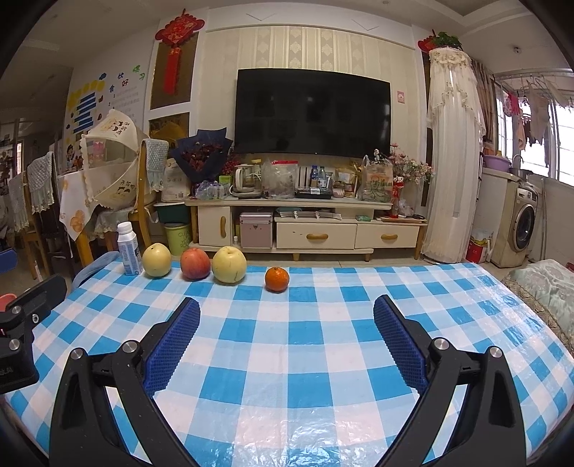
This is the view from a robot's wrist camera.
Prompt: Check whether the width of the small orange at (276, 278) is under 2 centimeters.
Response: no

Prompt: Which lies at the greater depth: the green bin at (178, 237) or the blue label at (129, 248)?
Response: the green bin

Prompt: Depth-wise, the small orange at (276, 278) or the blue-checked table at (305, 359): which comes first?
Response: the blue-checked table

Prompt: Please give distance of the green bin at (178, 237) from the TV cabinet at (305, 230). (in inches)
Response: ~37.9 inches

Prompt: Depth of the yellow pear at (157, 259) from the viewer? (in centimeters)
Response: ~45.5 centimeters

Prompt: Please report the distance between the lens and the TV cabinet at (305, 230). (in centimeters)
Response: ~147.3 centimeters

